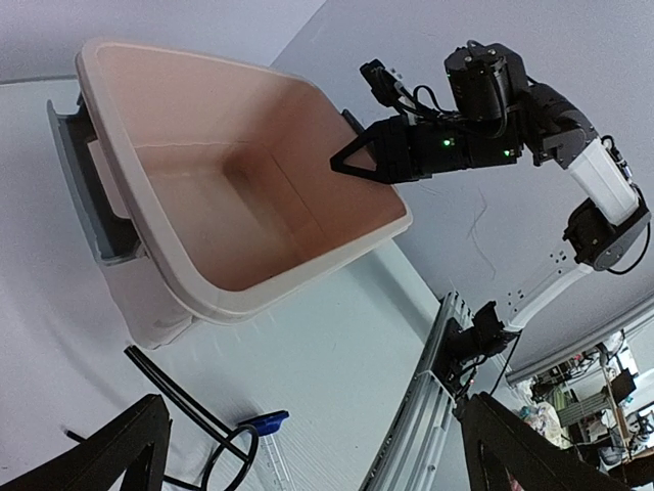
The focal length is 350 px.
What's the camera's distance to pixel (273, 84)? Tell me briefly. 35.8 centimeters or so.
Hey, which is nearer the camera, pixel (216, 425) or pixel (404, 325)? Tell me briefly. Pixel (216, 425), it seems.
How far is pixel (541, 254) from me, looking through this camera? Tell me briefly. 67.6 centimeters.
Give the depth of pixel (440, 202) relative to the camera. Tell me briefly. Looks like 75.7 centimeters.
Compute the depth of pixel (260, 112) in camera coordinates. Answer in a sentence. It's 38.7 centimeters away.
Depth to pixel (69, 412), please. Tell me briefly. Close to 21.6 centimeters.
